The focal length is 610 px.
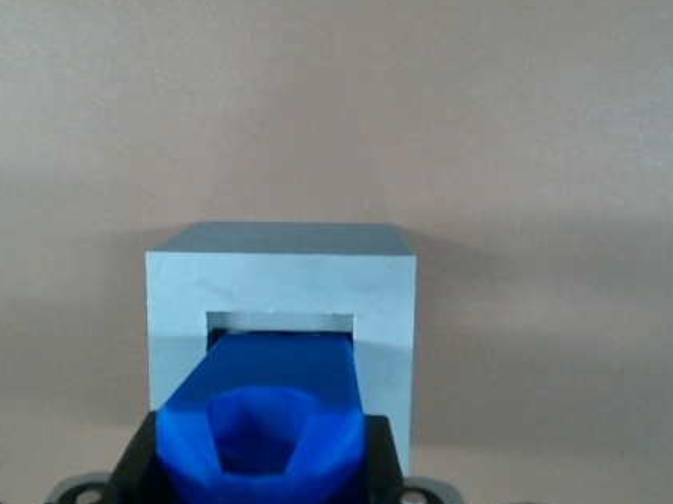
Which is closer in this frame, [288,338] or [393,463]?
[393,463]

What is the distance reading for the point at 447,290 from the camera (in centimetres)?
28.3

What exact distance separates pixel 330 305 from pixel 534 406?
142mm

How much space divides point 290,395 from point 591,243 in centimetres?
19.0

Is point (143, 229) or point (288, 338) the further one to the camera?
point (143, 229)

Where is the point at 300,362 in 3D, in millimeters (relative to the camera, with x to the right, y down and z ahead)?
(-10, 30, 170)

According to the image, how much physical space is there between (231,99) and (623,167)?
0.18m

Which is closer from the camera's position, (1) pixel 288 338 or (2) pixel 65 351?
(1) pixel 288 338

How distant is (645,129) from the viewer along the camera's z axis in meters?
0.27

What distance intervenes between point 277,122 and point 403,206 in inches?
2.65

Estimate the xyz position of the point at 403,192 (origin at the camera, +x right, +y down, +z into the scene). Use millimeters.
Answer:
(30, -27, 275)

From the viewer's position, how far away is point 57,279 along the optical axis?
27.9 cm

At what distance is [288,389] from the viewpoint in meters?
0.14

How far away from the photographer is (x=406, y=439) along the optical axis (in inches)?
8.43

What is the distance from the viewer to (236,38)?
26.2 cm

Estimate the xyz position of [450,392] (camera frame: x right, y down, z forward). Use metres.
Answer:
(0.053, 0.066, 0.292)

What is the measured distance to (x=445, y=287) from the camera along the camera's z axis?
0.28 meters

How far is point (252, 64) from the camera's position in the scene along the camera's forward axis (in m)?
0.26

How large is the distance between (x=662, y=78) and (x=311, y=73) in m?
0.15

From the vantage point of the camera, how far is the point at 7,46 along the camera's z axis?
0.26 meters

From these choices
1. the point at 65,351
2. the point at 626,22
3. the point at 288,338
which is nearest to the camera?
the point at 288,338

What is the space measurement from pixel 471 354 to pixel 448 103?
0.378 feet

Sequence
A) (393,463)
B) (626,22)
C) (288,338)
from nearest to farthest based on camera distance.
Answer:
1. (393,463)
2. (288,338)
3. (626,22)
